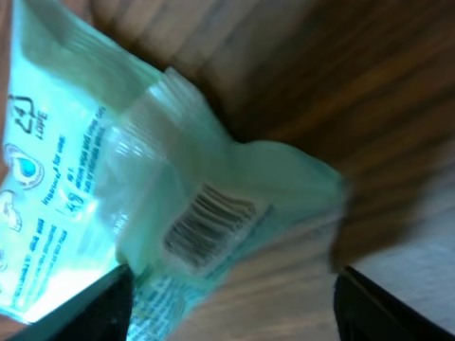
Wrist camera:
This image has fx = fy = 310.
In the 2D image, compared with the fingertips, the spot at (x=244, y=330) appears lower.
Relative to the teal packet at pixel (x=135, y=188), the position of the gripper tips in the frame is lower.
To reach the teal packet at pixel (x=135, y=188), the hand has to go left.
